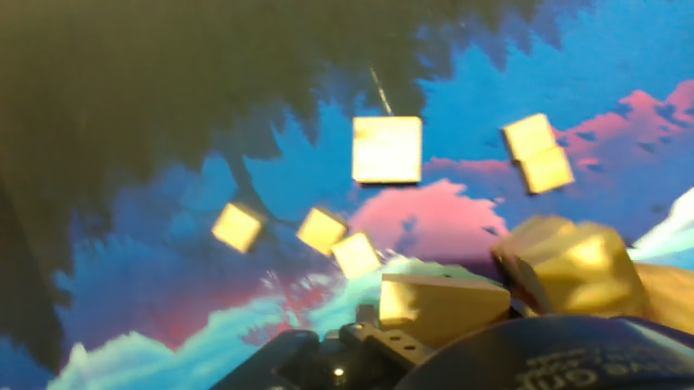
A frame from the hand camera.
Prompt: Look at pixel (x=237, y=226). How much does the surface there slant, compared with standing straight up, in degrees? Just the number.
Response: 86

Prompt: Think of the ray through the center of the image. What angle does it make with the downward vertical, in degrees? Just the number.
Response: 7

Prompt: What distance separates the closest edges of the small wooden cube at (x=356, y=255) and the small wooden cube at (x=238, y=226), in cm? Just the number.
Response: 6

